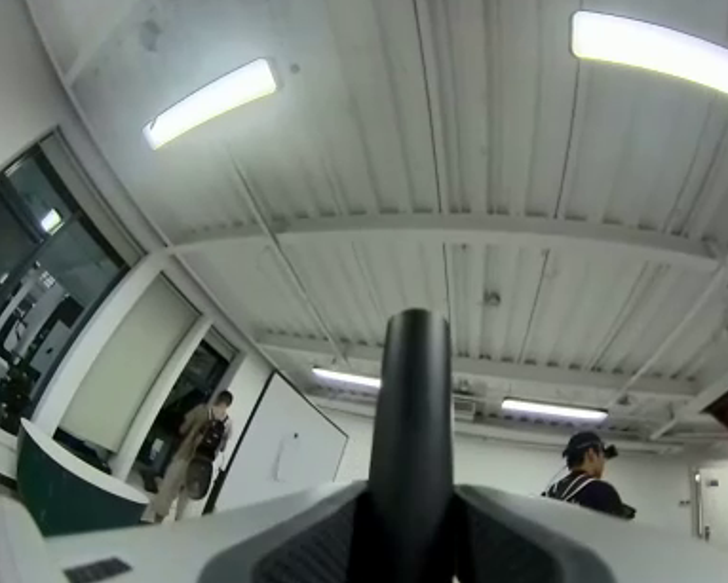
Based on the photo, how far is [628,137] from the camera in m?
1.084

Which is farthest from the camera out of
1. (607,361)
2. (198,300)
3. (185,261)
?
(198,300)

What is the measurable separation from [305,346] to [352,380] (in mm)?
797

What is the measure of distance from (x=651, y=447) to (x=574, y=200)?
374.3 cm

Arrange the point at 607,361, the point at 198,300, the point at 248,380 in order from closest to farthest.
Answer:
the point at 607,361 → the point at 198,300 → the point at 248,380

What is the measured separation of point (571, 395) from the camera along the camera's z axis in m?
2.723

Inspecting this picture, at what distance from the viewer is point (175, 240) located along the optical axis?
3.021 meters

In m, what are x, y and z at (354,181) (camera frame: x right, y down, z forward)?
(-0.077, -0.767, 1.996)

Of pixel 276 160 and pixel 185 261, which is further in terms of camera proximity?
pixel 185 261

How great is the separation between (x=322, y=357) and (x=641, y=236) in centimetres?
377.4

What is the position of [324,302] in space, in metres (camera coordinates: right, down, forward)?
(-0.441, 0.120, 3.191)

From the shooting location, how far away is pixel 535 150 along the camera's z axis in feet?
4.569

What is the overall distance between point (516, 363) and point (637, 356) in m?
1.288

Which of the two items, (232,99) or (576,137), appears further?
(232,99)

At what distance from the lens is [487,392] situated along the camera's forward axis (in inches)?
133.18

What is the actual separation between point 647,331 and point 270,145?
3413 millimetres

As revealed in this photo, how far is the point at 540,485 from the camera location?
2.926 m

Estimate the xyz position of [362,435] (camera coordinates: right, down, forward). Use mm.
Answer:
(-82, 2274, 4203)

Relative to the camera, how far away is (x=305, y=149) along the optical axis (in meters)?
1.939

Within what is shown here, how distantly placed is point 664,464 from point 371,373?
179.96 inches

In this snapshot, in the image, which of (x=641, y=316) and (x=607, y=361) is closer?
(x=641, y=316)

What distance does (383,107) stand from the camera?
156.6cm

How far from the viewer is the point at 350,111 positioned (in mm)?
1648
